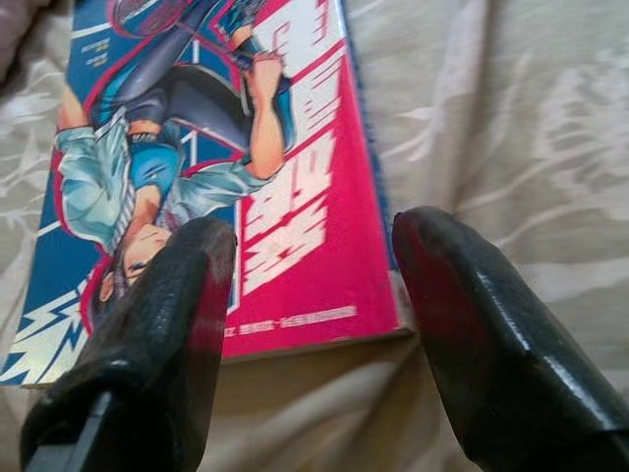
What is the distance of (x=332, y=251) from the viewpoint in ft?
0.387

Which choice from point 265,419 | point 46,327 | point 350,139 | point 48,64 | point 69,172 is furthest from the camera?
point 48,64

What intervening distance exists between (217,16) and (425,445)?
20.4 cm

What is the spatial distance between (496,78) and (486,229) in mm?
54

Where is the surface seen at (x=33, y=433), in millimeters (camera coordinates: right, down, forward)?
(-40, 29, 56)

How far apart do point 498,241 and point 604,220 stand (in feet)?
0.086

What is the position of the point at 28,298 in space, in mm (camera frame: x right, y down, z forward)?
(-118, 28, 165)

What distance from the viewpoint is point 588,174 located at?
4.13 inches

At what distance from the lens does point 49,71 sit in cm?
23.8

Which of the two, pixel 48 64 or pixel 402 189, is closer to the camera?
pixel 402 189

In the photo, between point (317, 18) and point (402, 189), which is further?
point (317, 18)

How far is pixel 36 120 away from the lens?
0.724 ft

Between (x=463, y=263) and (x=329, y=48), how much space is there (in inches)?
4.70

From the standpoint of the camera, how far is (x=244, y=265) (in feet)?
0.432

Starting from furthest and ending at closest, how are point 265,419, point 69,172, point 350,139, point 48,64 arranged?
point 48,64
point 69,172
point 350,139
point 265,419

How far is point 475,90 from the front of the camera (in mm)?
126

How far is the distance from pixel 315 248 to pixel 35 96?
8.50 inches

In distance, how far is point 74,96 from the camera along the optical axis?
212 mm

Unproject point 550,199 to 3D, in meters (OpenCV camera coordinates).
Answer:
(0.066, -0.009, 0.106)

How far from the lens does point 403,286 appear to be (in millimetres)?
106

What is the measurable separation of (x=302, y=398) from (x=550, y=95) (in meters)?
0.115

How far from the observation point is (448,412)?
0.086m

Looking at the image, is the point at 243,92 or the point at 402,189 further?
the point at 243,92
